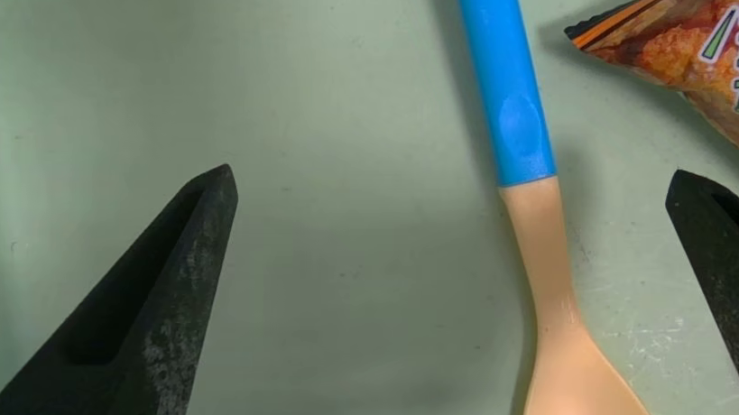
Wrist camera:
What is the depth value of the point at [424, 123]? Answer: Looks like 15.6 cm.
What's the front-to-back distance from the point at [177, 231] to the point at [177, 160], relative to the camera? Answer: That's about 6.0 cm.
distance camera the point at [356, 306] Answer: It's 15.7 cm away.
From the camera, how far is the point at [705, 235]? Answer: About 10.3 cm.
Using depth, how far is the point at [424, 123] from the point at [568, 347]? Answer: Around 7.0 cm.
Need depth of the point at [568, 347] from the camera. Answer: Close to 14.8 cm.
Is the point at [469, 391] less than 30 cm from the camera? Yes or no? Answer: Yes.
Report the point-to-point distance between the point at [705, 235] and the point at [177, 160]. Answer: Around 12.9 cm, point to point.
